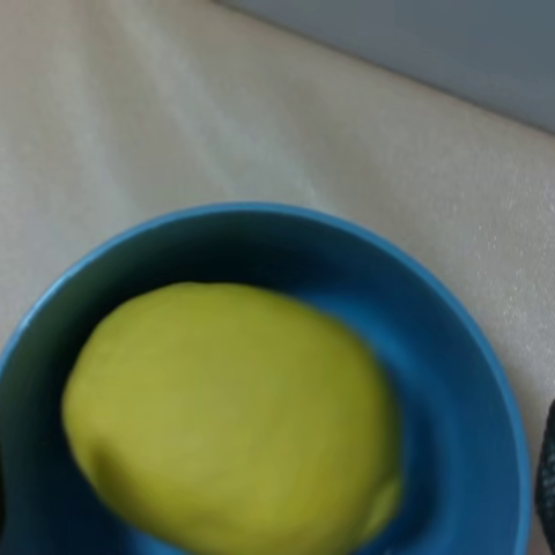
**Question:** Work out how the tool tip must move in its own frame to touch the blue bowl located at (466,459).
**Answer:** 46mm to the right, 23mm down and 27mm forward in the hand's frame.

**Question:** Could you tell me how far to the left or right the lemon is from the fingers?
**Answer:** Estimate: 5mm to the left.

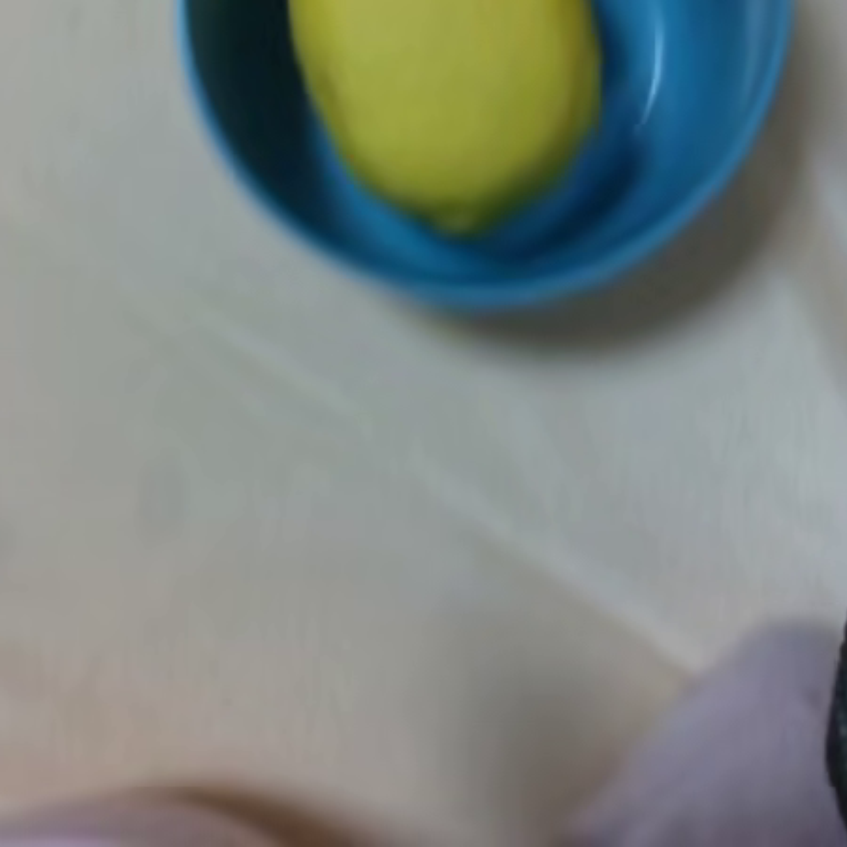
**Question:** Work out how the tool tip must move in its own frame to touch the blue bowl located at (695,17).
**Answer:** 74mm to the right, 53mm up and 156mm forward in the hand's frame.

**Question:** Could you tell me how far to the left or right the lemon is from the fingers?
**Answer:** Estimate: 17mm to the right.

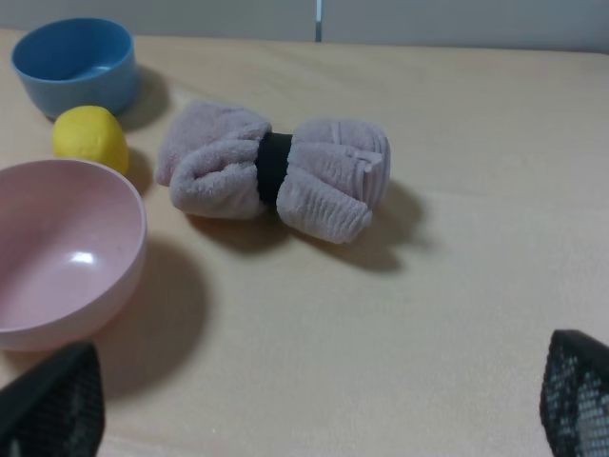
**Question:** Could you tell me how far to the left or right the lemon is from the fingers?
**Answer:** Estimate: 171mm to the left.

